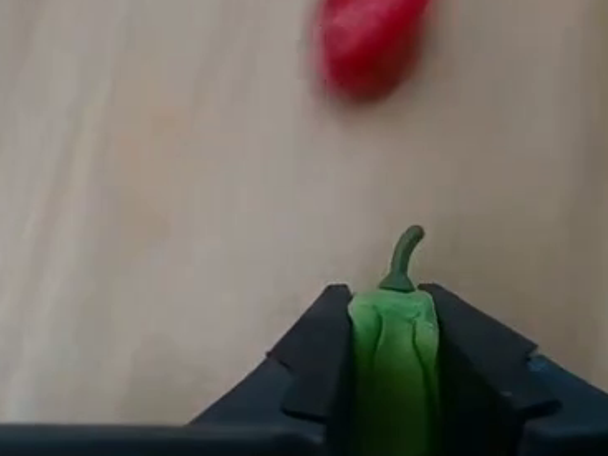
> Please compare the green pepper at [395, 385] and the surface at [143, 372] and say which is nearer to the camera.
The green pepper at [395, 385] is closest.
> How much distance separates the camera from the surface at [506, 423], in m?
Estimated at 0.059 m.
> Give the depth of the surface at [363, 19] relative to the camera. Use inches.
It's roughly 4.5 in from the lens.
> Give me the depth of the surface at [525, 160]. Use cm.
12.5 cm from the camera.
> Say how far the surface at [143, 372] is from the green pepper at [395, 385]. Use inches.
~2.4 in
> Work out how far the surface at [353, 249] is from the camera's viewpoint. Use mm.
About 123 mm from the camera.
